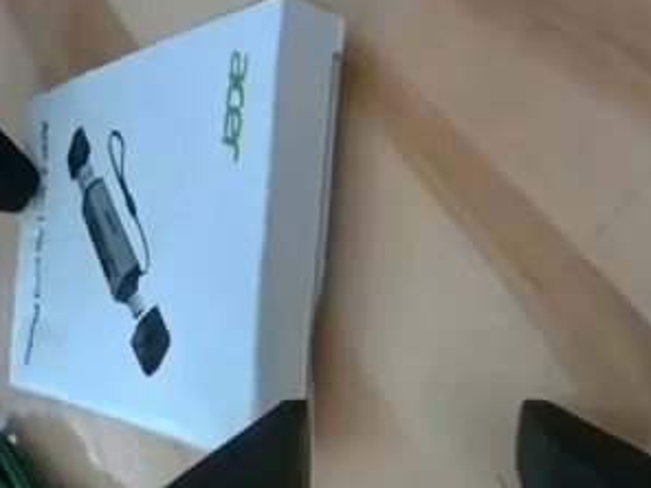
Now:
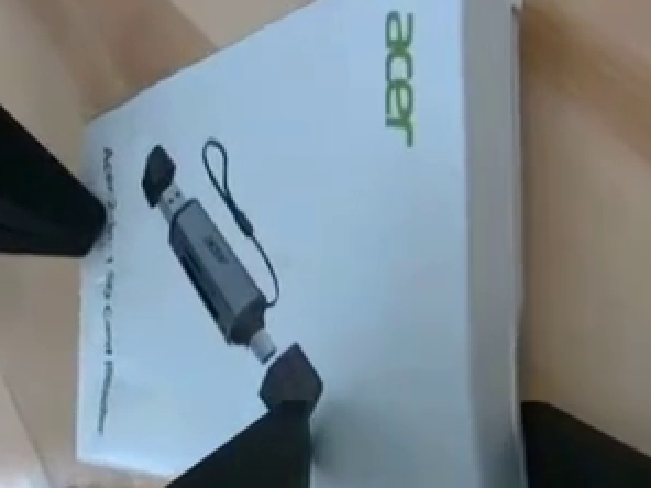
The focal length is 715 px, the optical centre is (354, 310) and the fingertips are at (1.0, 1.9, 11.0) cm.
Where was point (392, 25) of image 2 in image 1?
[234, 62]
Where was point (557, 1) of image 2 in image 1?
[375, 46]
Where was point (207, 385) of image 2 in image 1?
[100, 332]
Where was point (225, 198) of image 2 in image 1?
[120, 181]
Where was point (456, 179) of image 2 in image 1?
[261, 193]
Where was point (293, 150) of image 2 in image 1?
[174, 144]
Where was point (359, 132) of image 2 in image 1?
[203, 144]
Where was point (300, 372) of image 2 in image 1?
[157, 329]
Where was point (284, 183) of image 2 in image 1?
[166, 170]
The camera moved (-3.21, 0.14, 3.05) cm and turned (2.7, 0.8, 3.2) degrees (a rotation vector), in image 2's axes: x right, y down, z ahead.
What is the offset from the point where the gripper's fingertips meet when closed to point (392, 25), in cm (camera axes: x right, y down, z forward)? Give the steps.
In image 1: (234, 62)
Lens distortion: small
Corrected for the turn = (234, 62) rotated by (-2.7, -0.8, -3.2) degrees = (213, 106)
Disparity in x = 213 − 392 = -179 px
Pixels from centre = 213 − 354 = -141 px
Depth = (focal length × move right − pixels from centre × move ahead) / disparity = (715 × (-3.21) − (-141) × 3.05) / (-179) = (-2295.15 − (-430.05)) / (-179) = -1865.1 / (-179) = 10.4 cm
Right of the camera = (x − centre x) × depth / focal length = (392 − 354) × 10.4 / 715 = 0.6 cm
Down from the camera = (y − centre y) × depth / focal length = (25 − 310) × 10.4 / 715 = -4.1 cm
Offset = (right, down, depth) − fingertips = (0.6, -4.1, 10.4) − (1.0, 1.9, 11.0) = (-0.4, -6.0, -0.6) cm
Between the fingers? no
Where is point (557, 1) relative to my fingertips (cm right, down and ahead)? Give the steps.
In image 1: (375, 46)
Lens distortion: small
Corrected for the turn = (375, 46) rotated by (-2.7, -0.8, -3.2) degrees = (351, 83)
Disparity in x = 351 − 557 = -206 px
Pixels from centre = 351 − 354 = -3 px
Depth = (focal length × move right − pixels from centre × move ahead) / disparity = (715 × (-3.21) − (-3) × 3.05) / (-206) = (-2295.15 − (-9.15)) / (-206) = -2286 / (-206) = 11.1 cm
Right of the camera = (x − centre x) × depth / focal length = (557 − 354) × 11.1 / 715 = 3.2 cm
Down from the camera = (y − centre y) × depth / focal length = (1 − 310) × 11.1 / 715 = -4.8 cm
Offset = (right, down, depth) − fingertips = (3.2, -4.8, 11.1) − (1.0, 1.9, 11.0) = (2.2, -6.7, 0.1) cm
Between the fingers? no
